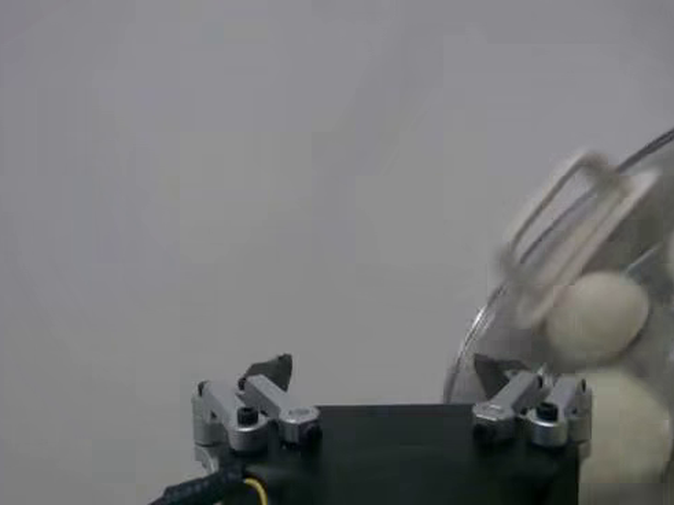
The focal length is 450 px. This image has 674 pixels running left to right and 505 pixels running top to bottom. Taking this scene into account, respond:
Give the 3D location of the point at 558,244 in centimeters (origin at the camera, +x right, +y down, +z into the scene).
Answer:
(19.2, -0.7, 38.1)

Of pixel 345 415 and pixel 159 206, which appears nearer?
pixel 345 415

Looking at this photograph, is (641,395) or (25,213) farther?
(25,213)

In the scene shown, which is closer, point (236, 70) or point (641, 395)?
point (641, 395)

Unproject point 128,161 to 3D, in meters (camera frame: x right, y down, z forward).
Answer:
(-0.268, -0.117, 0.594)

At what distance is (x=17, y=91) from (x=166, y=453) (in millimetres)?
498

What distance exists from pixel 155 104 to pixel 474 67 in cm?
43.3

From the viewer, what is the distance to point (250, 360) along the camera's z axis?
0.59 m

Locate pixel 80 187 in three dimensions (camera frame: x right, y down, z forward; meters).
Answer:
(-0.327, -0.083, 0.590)

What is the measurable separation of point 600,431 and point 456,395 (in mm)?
107

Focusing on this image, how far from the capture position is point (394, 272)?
23.71 inches

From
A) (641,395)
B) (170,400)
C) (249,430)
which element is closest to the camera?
(249,430)

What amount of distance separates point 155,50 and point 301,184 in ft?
0.84

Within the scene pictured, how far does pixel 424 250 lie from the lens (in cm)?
60.5

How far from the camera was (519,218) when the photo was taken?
613 mm

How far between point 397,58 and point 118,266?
1.513 feet

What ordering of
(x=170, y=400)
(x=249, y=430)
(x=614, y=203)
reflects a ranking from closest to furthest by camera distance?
1. (x=249, y=430)
2. (x=614, y=203)
3. (x=170, y=400)

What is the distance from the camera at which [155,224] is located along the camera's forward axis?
1.945ft

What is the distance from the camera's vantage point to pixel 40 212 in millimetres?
586

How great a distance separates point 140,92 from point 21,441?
1.521ft

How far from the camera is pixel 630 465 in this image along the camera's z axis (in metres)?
0.23

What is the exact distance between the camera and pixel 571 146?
623 mm

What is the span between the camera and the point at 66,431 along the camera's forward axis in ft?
1.89
